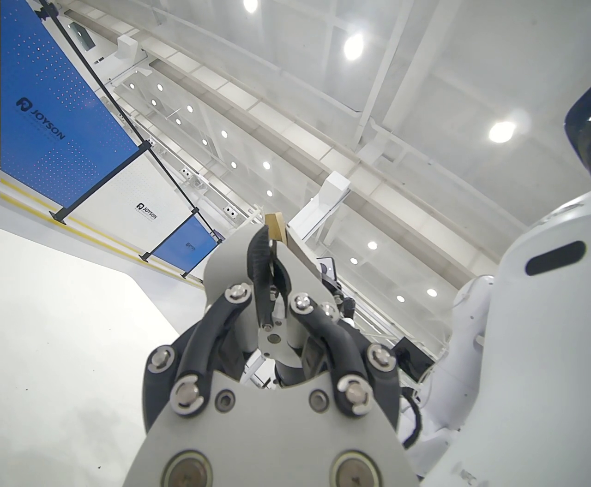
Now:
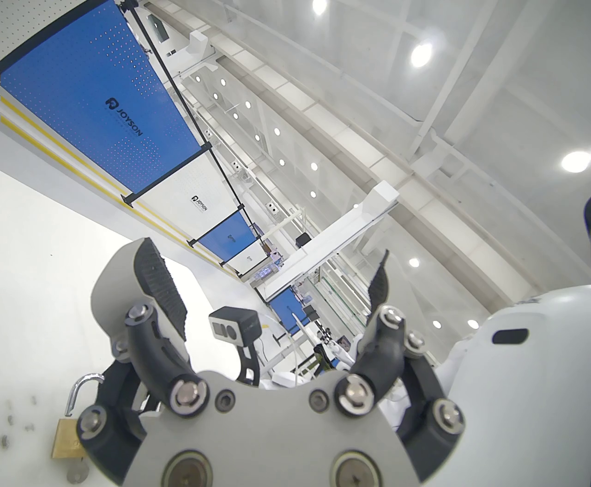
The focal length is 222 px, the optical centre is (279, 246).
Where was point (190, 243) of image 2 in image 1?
[143, 258]
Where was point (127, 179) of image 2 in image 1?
[56, 193]
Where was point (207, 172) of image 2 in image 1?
[150, 176]
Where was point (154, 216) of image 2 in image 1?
[95, 233]
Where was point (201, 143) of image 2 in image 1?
[139, 144]
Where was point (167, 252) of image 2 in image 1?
[115, 270]
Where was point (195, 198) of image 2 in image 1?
[140, 206]
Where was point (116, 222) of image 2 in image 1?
[45, 242]
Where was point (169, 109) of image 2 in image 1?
[96, 108]
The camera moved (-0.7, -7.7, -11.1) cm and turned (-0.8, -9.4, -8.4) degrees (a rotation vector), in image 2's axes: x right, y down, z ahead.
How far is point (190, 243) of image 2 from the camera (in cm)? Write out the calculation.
Same point in image 1: (143, 258)
Lens distortion: small
Corrected for the turn = (143, 258) rotated by (0.8, 9.4, 8.4) degrees = (189, 238)
Parallax in y = 238 - 243 = -5 px, too small to triangulate
Estimated depth ≈ 363.0 cm
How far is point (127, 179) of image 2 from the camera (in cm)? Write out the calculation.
Same point in image 1: (56, 193)
Lens distortion: too large to triangulate
Estimated depth ≈ 224.1 cm
